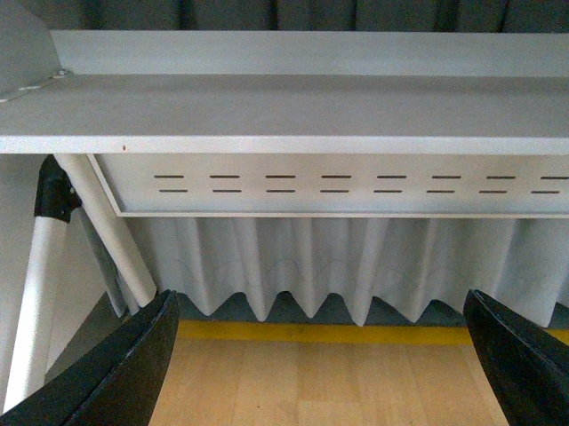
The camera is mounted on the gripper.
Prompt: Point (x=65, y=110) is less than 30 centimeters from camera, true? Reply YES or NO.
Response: NO

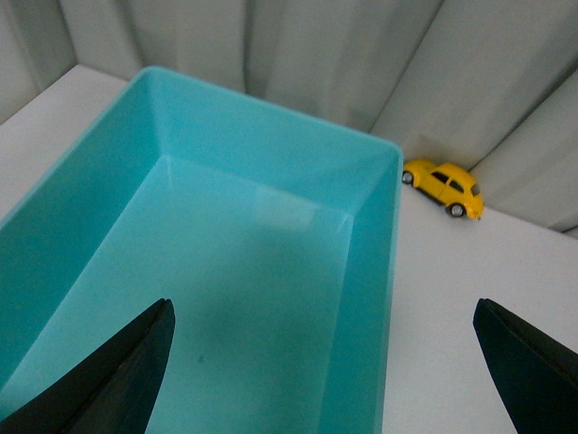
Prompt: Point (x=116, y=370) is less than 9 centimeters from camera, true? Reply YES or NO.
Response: YES

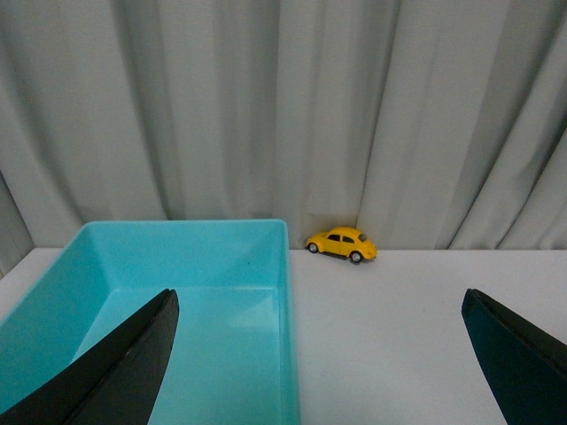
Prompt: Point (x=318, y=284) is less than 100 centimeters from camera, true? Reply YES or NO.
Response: YES

